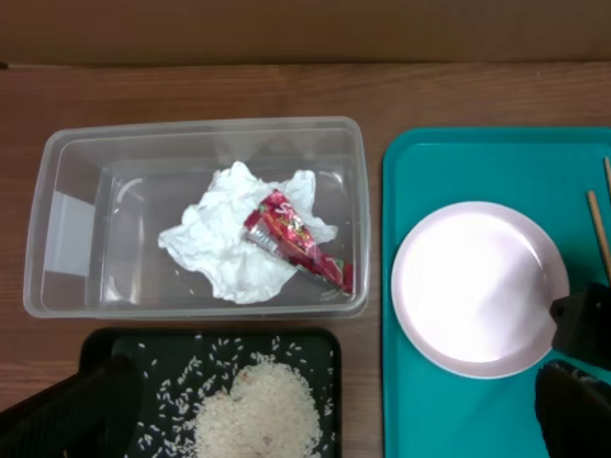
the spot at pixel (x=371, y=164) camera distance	49.3 centimetres.
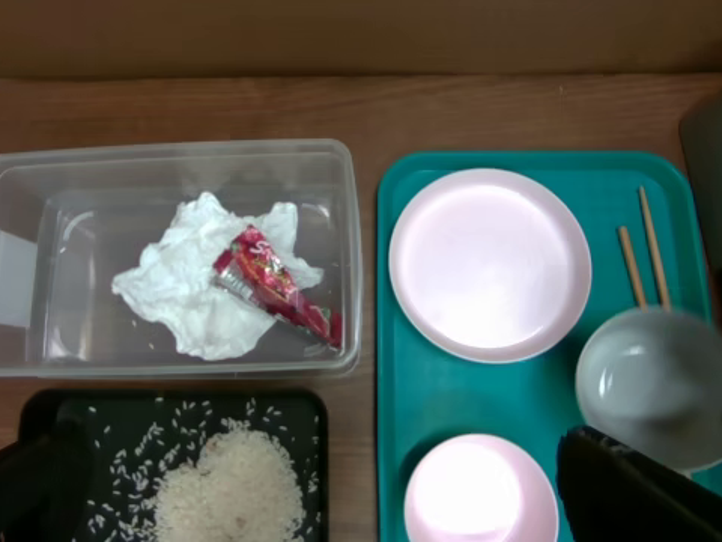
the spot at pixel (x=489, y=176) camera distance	49.0 centimetres.
